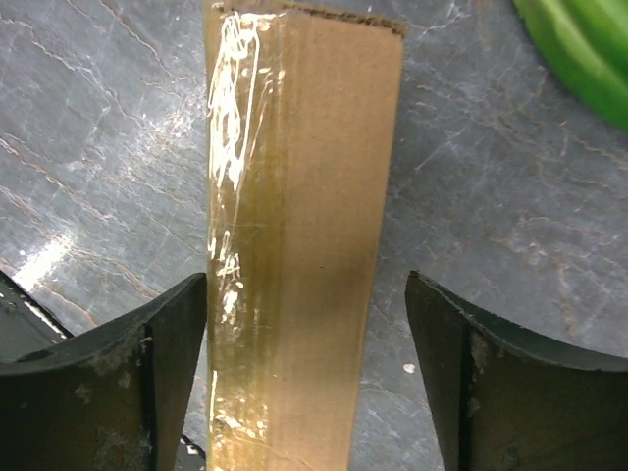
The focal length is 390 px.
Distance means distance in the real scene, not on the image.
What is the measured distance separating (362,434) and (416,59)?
0.745 feet

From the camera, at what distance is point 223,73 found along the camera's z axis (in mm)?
101

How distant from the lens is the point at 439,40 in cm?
18.1

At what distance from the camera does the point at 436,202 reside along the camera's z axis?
204mm

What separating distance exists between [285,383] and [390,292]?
4.23 inches

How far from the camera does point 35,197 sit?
0.213 meters

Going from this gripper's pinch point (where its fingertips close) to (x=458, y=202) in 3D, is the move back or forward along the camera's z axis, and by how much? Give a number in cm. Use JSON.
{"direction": "forward", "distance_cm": 5.4}

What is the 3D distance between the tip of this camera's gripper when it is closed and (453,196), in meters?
0.101

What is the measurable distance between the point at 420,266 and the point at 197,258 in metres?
0.126

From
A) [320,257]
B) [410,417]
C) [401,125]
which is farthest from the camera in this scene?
[410,417]

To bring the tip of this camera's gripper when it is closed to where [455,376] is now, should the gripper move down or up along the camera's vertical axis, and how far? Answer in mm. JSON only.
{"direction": "down", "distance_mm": 19}

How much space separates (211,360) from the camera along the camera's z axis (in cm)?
12.9

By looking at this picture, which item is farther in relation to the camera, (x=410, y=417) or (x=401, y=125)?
(x=410, y=417)

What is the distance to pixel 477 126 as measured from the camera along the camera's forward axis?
0.191 metres

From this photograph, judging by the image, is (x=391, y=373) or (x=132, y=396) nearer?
(x=132, y=396)

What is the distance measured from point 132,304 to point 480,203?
20.8 centimetres

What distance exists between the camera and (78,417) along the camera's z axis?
6.6 cm

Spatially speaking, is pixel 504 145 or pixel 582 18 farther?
pixel 504 145

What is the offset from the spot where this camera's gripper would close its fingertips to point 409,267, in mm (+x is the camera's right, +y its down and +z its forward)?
(57, -1, 66)

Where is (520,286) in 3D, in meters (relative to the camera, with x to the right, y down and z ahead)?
(0.118, 0.028, 0.216)

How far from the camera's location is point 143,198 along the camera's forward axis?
0.691ft

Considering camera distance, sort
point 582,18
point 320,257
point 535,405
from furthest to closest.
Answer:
1. point 582,18
2. point 320,257
3. point 535,405

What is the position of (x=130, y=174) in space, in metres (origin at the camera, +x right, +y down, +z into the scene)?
(-0.099, -0.034, 0.207)

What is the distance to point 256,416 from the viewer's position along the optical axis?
5.27 inches

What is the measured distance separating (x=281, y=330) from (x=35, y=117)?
18.2cm

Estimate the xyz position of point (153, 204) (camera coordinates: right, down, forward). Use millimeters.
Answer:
(-88, -17, 211)

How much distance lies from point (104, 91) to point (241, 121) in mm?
134
